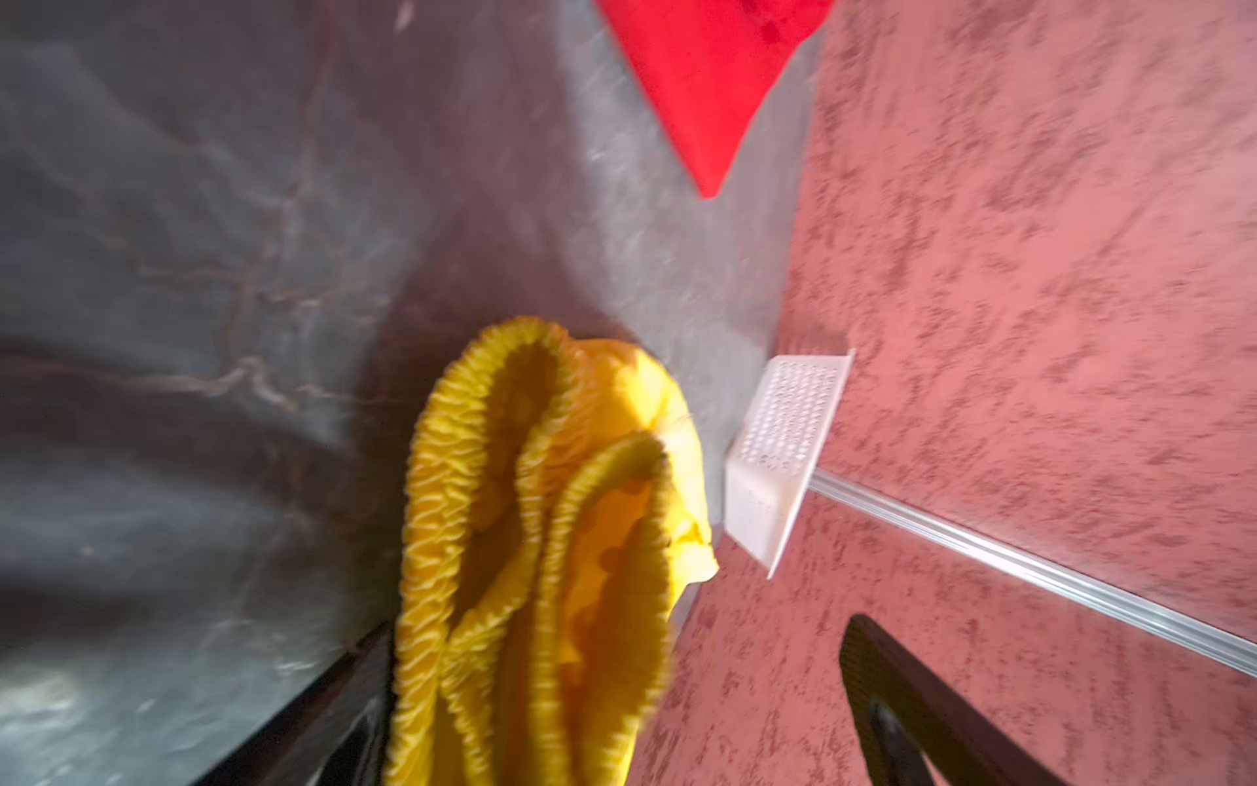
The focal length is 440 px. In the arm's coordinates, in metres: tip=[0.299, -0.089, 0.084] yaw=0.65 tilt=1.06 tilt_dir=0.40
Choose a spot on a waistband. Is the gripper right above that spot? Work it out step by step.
Waistband: pixel (435, 517)
Going straight down, the gripper lands at: (541, 596)
Offset right in the image ≈ -0.005 m
Offset up in the image ≈ 0.020 m
Image right, in the arm's axes = (cos(yaw), sin(yaw)) = (cos(0.65), sin(0.65)) = (0.796, 0.605)
Image up, in the arm's axes = (-sin(yaw), cos(yaw)) = (-0.605, 0.796)
Move = offset right × image right + offset up × image up = -0.005 × (0.796, 0.605) + 0.020 × (-0.605, 0.796) = (-0.016, 0.013) m
New position = tip + move = (0.299, -0.089) + (-0.016, 0.013) = (0.283, -0.076) m
Length of the move = √((-0.016)² + 0.013²) = 0.021 m
Lined up (within 0.02 m)? 0.021 ≥ 0.02, so no
